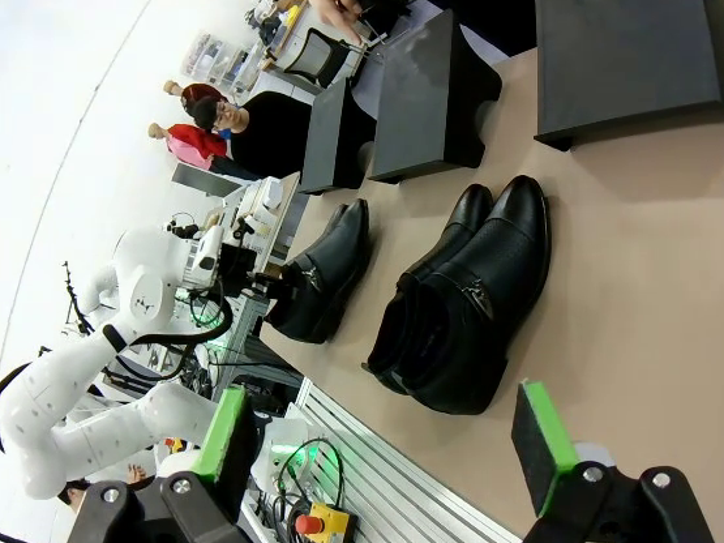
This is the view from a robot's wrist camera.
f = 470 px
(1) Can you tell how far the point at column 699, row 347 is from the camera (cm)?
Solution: ~29.3 centimeters
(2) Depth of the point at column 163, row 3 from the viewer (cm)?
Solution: ~469.4 centimeters
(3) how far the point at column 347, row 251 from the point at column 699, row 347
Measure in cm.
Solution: ~59.1 centimeters
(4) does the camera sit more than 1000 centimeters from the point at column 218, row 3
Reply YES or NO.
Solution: NO
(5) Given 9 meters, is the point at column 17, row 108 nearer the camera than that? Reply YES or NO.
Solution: YES
